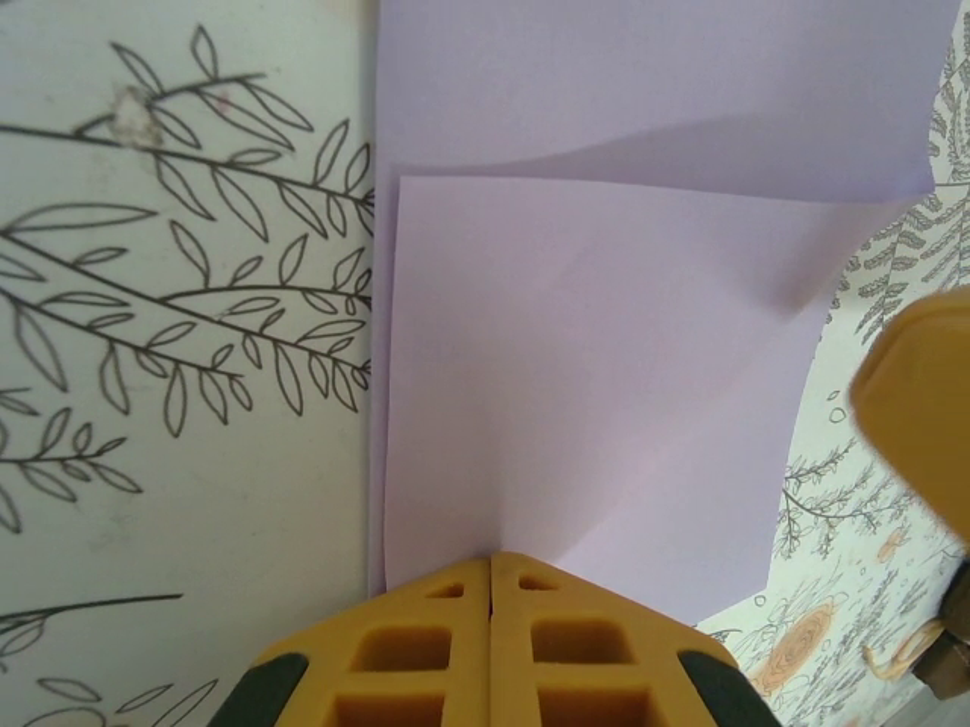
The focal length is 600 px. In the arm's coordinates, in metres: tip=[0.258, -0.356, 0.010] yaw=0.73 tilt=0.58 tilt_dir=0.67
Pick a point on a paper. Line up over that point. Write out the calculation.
Paper: at (755, 99)
Spot straight below the gripper: (485, 579)
Error right in the image ~ 0.046 m
Error up in the image ~ 0.068 m
Image right, in the arm's axes = (cos(yaw), sin(yaw)) = (cos(0.73), sin(0.73)) = (0.745, 0.667)
Image up, in the arm's axes = (-sin(yaw), cos(yaw)) = (-0.667, 0.745)
Move = error right * image right + error up * image up = 0.046 * (0.745, 0.667) + 0.068 * (-0.667, 0.745) = (-0.011, 0.081) m
Goal = tip + move = (0.258, -0.356) + (-0.011, 0.081) = (0.247, -0.275) m
Length of the move = sqrt((-0.011)**2 + 0.081**2) = 0.082 m
Lined up before moving (within 0.02 m)? 0.082 >= 0.02, so no
